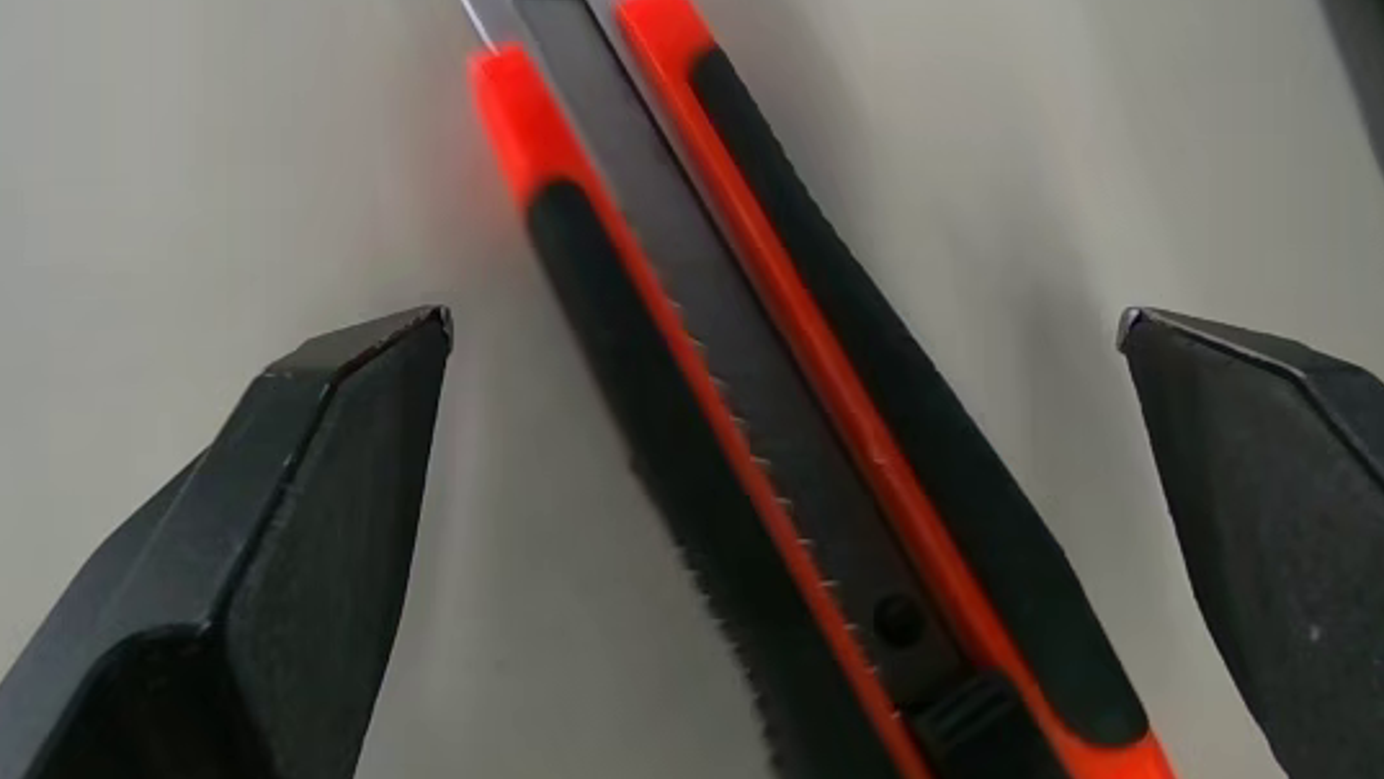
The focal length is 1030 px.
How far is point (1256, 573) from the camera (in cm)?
8.1
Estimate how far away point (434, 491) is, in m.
0.106
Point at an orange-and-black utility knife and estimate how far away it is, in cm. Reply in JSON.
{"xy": [952, 713], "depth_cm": 9.3}
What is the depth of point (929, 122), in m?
0.126
